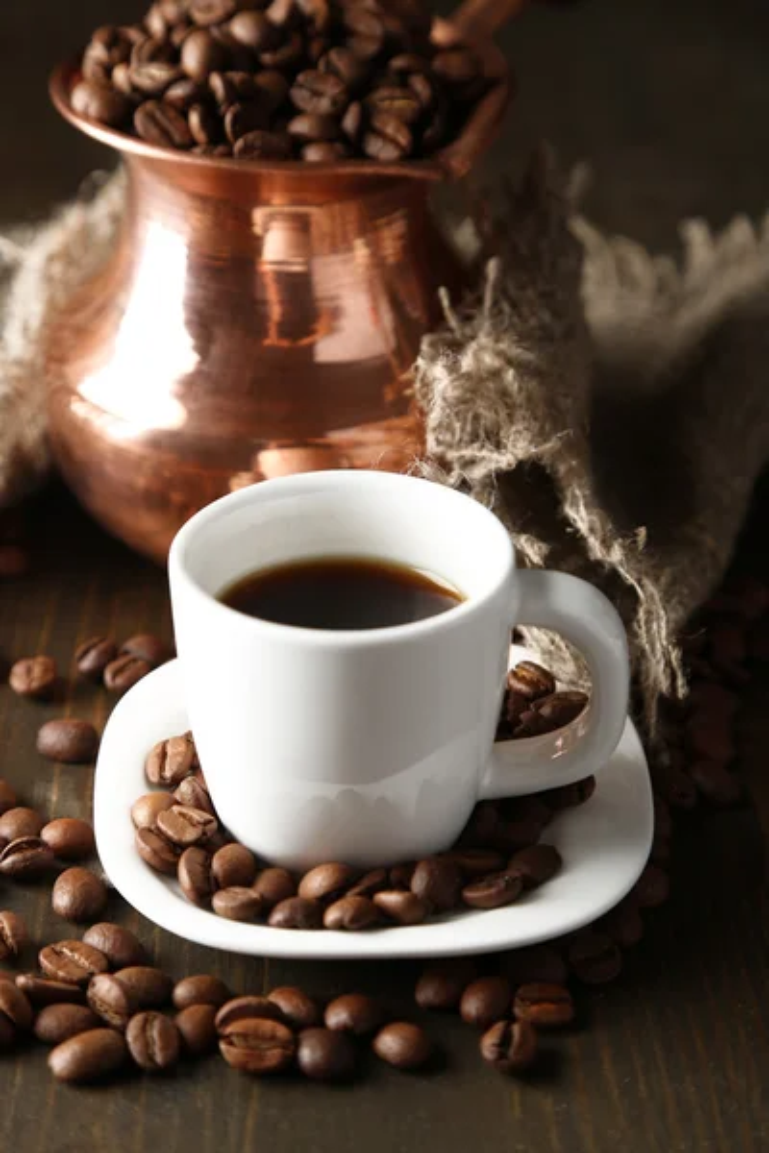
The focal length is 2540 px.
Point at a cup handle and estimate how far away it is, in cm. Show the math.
Location: (606, 692)
Endpoints: (546, 788), (589, 585)
Span in the image = sqrt((589 - 546)^2 + (788 - 585)^2) = 208 px
Actual span ≈ 3.6 cm
Distance = focal length * actual span / span in the image = 2540 * 3.6 / 208 = 44.0 cm
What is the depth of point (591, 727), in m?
0.447
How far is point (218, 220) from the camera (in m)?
0.501
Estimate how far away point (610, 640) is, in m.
0.436
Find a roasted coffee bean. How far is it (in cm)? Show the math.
Location: (87, 1055)
Endpoints: (50, 1069), (124, 1044)
Span in the image = sqrt((124 - 50)^2 + (1069 - 1044)^2) = 78 px
Actual span ≈ 1.3 cm
Distance = focal length * actual span / span in the image = 2540 * 1.3 / 78 = 42.3 cm
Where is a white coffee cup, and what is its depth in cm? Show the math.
Location: (373, 686)
Endpoints: (177, 640), (623, 710)
Span in the image = sqrt((623 - 177)^2 + (710 - 640)^2) = 451 px
Actual span ≈ 7.7 cm
Distance = focal length * actual span / span in the image = 2540 * 7.7 / 451 = 43.4 cm
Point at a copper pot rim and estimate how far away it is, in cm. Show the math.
Location: (345, 168)
Endpoints: (64, 118), (498, 129)
Span in the image = sqrt((498 - 64)^2 + (129 - 118)^2) = 434 px
Actual span ≈ 8.6 cm
Distance = focal length * actual span / span in the image = 2540 * 8.6 / 434 = 50.3 cm
